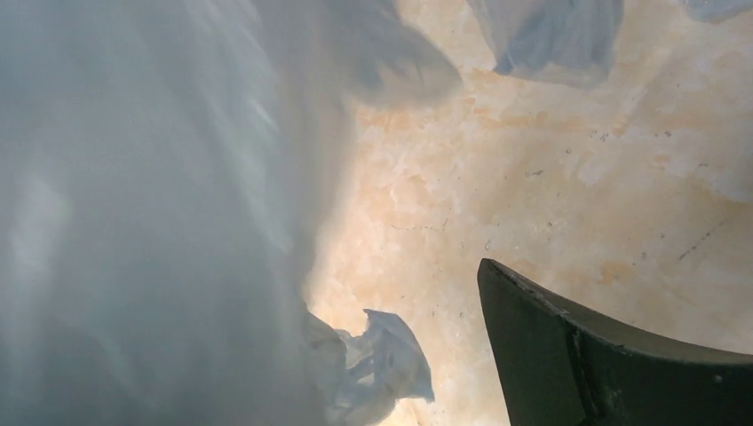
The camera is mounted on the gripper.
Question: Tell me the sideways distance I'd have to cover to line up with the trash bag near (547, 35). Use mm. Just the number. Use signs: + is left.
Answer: -116

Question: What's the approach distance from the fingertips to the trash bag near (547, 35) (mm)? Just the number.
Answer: 170

